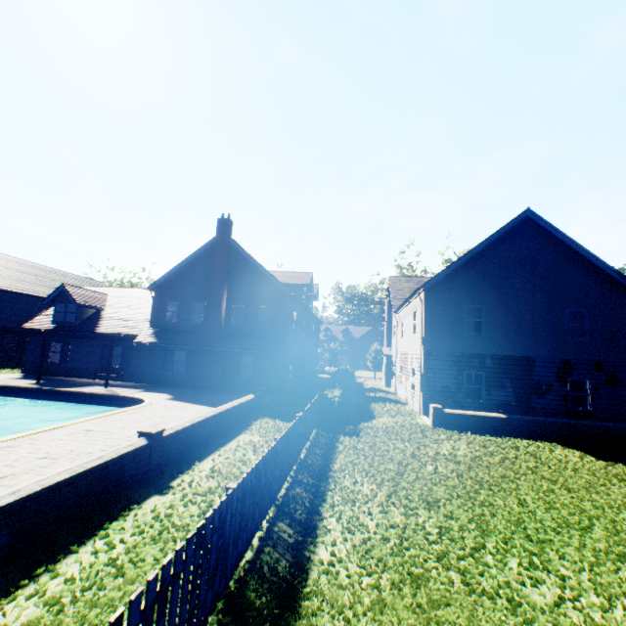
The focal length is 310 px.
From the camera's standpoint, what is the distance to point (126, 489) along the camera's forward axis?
6531 millimetres

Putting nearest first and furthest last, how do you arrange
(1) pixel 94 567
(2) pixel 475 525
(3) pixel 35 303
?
(1) pixel 94 567 < (2) pixel 475 525 < (3) pixel 35 303

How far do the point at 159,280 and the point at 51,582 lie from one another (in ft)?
69.7

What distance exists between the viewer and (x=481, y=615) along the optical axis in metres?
3.80

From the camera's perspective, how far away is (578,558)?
16.6ft

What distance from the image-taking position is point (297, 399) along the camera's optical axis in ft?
64.0

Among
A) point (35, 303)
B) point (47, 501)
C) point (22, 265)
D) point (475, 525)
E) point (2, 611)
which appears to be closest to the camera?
point (2, 611)

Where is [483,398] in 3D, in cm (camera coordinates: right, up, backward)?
(884, -443, -1622)

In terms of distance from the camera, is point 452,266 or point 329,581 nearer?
point 329,581

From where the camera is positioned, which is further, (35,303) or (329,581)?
(35,303)

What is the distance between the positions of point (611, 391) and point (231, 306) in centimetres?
2218

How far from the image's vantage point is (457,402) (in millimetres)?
16375

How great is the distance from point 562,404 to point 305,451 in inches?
555

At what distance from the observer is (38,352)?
78.1 ft

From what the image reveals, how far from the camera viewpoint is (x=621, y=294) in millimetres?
16047

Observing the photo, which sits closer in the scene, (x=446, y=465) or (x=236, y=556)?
(x=236, y=556)

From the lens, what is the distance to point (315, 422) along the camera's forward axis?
12.6 m

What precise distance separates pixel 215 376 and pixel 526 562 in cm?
1905

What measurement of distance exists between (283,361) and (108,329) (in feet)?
44.7

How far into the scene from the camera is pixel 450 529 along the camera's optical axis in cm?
574

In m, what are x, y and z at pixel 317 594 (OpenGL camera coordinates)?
(0.06, -3.59, -4.00)

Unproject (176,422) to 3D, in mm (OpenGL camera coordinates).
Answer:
(-5299, -4236, -12156)

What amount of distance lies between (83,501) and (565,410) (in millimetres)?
19636
